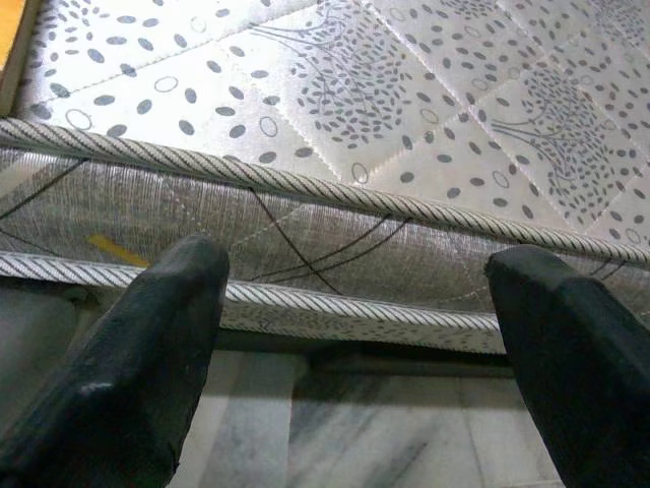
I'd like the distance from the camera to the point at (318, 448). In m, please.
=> 0.565
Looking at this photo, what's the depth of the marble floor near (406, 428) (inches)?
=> 24.1
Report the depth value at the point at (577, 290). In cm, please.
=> 7.1
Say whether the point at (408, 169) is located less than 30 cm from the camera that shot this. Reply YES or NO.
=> YES
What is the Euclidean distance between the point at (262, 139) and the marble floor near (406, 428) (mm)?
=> 551
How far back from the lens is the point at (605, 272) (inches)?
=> 9.9
